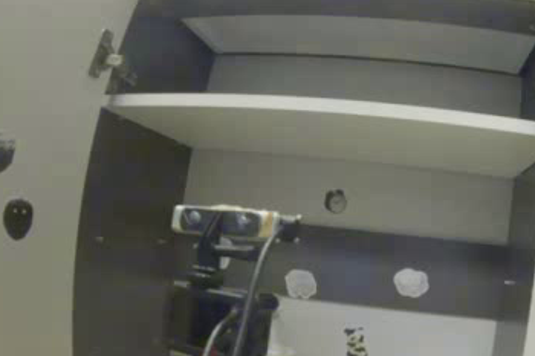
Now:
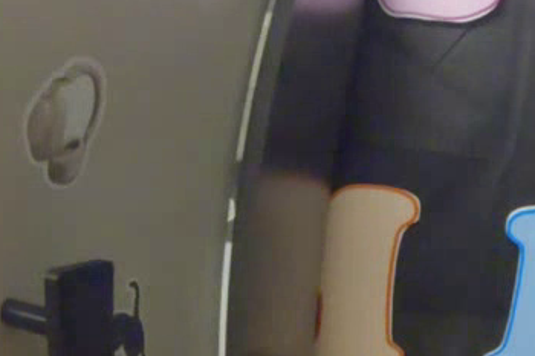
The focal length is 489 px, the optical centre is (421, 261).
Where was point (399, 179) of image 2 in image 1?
out of view
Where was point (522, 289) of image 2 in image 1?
out of view
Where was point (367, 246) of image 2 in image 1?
out of view
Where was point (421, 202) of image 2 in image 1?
out of view
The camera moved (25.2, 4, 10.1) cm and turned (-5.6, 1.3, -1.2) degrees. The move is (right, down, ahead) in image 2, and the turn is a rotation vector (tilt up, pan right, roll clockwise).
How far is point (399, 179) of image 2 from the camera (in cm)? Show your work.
Same point in image 1: out of view, so can't triangulate
Estimated depth ≈ 71.0 cm
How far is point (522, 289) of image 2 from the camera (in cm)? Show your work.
Same point in image 1: out of view, so can't triangulate
Estimated depth ≈ 76.7 cm
